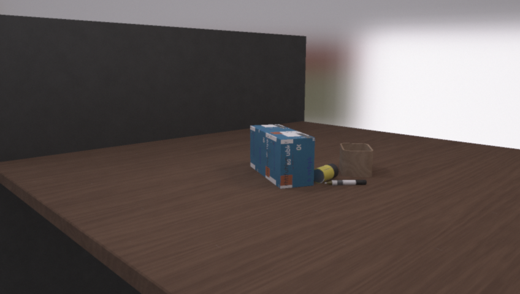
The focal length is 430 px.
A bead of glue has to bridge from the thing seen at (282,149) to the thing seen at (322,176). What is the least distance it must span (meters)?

roughly 0.008 m

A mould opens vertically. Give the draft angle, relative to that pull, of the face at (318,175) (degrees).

roughly 0°

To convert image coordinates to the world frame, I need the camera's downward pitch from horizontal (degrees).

roughly 11°

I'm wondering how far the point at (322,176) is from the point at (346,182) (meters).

roughly 0.051 m

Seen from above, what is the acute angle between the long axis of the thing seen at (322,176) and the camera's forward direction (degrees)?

roughly 39°

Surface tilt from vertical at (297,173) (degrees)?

roughly 0°

